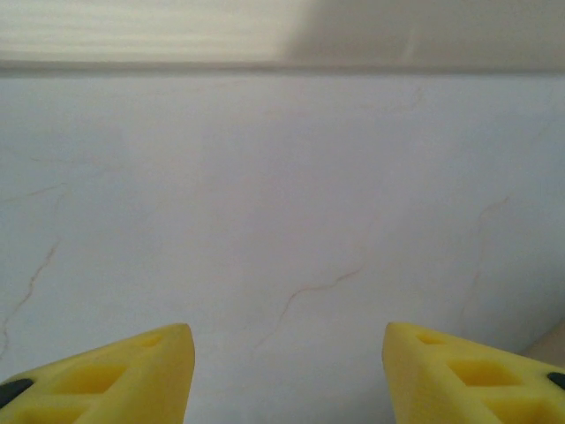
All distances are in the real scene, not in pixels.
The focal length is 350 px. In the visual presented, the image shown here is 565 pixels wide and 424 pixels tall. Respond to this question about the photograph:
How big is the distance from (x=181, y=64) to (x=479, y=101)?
1.390 ft

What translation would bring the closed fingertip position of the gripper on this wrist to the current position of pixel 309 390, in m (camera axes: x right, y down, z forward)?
(0.019, 0.104, 0.174)

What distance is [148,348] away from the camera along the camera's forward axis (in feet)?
0.25

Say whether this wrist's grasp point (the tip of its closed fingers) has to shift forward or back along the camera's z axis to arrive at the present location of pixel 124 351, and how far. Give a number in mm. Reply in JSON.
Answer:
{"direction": "back", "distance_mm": 18}

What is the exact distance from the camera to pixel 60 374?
2.59 inches

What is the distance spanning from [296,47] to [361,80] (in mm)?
101

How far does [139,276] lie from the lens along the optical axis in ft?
0.96

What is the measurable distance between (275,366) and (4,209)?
27.4 cm

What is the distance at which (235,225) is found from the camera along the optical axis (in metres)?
0.33

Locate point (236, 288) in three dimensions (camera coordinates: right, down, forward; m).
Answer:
(-0.041, 0.067, 0.301)

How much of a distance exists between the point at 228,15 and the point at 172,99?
12.1cm

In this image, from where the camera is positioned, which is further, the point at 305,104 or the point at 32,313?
the point at 305,104

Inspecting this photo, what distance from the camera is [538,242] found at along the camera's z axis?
0.38m

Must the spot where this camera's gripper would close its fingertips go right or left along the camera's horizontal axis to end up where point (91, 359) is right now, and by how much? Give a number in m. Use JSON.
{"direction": "left", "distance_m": 0.042}

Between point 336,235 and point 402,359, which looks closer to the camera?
point 402,359

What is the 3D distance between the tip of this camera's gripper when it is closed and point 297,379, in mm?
201

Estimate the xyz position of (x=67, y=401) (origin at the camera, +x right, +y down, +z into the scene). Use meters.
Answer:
(-0.037, 0.032, 0.059)

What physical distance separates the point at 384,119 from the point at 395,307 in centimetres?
24.8

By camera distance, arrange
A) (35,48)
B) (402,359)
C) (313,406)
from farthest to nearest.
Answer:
(35,48), (313,406), (402,359)

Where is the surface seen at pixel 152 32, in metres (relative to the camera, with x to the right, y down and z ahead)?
(-0.156, -0.214, 0.412)

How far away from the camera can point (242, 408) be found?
0.833 ft

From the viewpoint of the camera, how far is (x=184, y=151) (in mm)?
371

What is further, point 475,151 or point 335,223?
point 475,151

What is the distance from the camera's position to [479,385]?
70 mm

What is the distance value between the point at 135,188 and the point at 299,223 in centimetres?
16.5

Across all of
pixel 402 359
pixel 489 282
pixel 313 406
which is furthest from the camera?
pixel 489 282

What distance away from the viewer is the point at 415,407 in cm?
7.3
